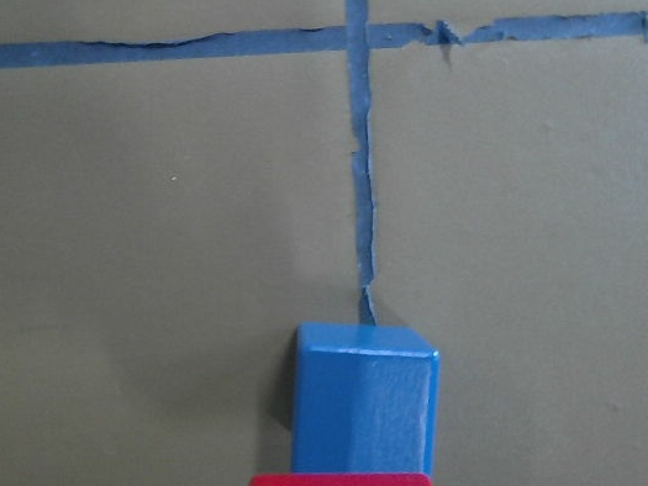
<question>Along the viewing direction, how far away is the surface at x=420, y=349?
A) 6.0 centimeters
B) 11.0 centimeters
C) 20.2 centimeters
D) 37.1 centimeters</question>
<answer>C</answer>
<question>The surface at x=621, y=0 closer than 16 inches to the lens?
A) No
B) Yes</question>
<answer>B</answer>
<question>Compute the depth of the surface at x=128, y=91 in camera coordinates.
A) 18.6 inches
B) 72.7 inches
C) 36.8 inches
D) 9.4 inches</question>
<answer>D</answer>
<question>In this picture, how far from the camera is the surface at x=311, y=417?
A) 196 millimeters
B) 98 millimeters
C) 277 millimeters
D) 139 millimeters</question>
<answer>A</answer>
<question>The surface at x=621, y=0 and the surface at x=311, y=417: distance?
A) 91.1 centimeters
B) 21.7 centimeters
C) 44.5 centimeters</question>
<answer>B</answer>
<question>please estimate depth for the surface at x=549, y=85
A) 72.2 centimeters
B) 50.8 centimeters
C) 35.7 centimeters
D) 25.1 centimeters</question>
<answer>D</answer>
